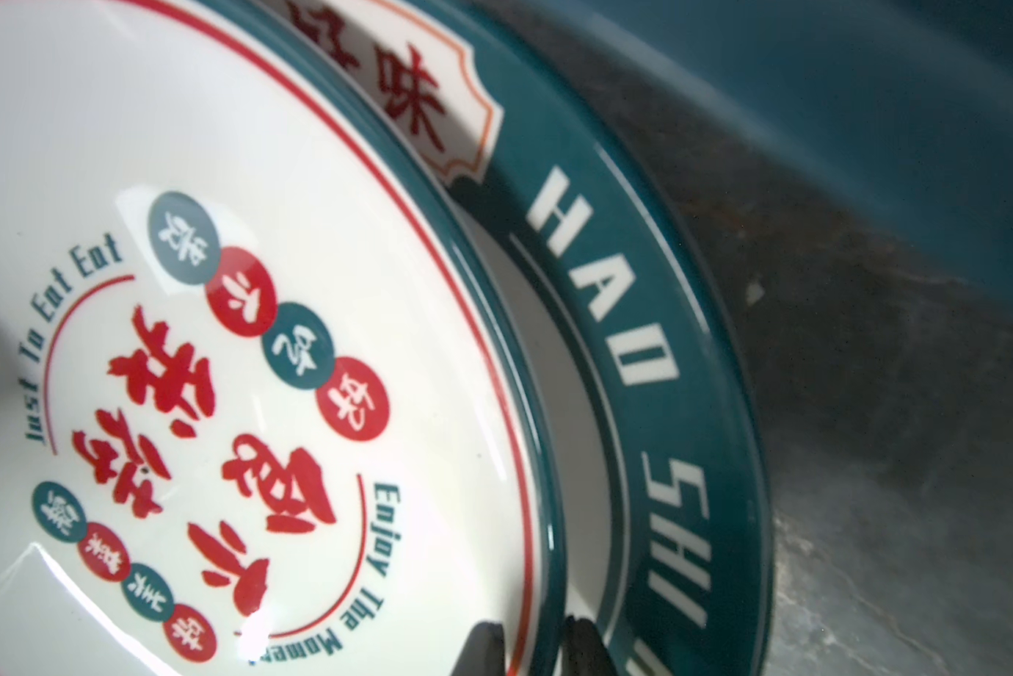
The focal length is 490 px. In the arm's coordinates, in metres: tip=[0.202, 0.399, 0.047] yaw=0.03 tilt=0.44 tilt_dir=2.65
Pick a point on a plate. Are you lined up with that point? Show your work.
Plate: at (161, 261)
Spot straight below the gripper: (523, 642)
Offset right in the image ≈ -0.087 m
Offset up in the image ≈ 0.065 m
Image right, in the arm's axes = (cos(yaw), sin(yaw)) = (cos(0.03), sin(0.03)) = (1.000, 0.030)
Image up, in the arm's axes = (-sin(yaw), cos(yaw)) = (-0.030, 1.000)
Move = offset right × image right + offset up × image up = -0.087 × (1.000, 0.030) + 0.065 × (-0.030, 1.000) = (-0.089, 0.062) m
Goal = tip + move = (0.202, 0.399) + (-0.089, 0.062) = (0.113, 0.461) m
Distance to move = √((-0.089)² + 0.062²) = 0.108 m
Lined up (within 0.02 m)? 0.108 ≥ 0.02, so no
